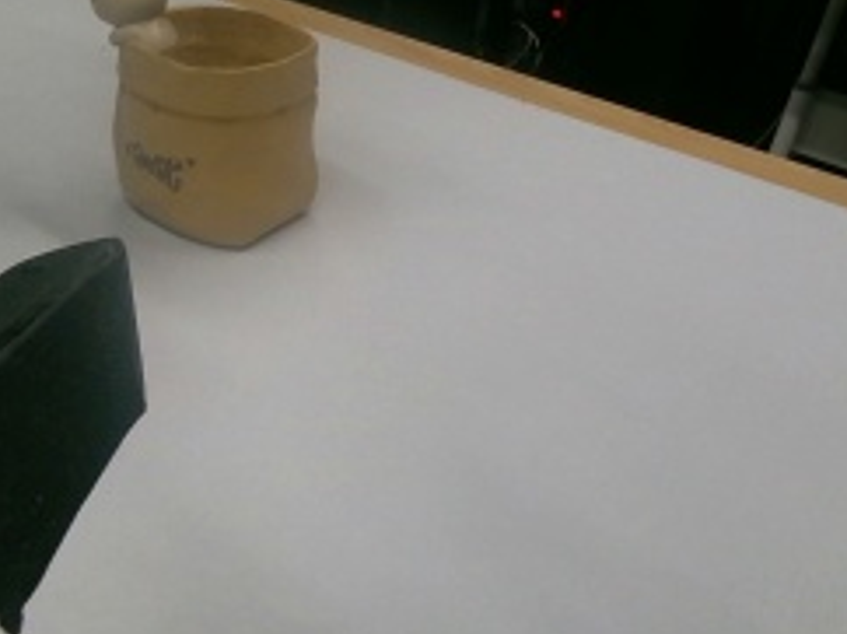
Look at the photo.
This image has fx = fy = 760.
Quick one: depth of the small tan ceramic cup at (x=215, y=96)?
around 27.2 cm

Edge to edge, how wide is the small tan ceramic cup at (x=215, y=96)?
around 7.6 cm

